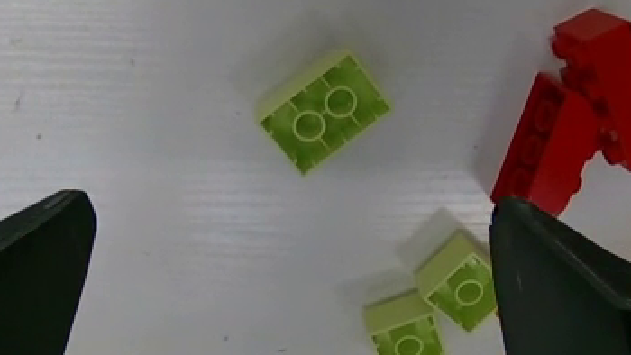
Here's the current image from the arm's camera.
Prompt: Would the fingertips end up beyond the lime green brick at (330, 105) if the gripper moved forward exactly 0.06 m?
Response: No.

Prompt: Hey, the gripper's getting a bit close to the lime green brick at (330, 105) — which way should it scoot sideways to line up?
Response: Right.

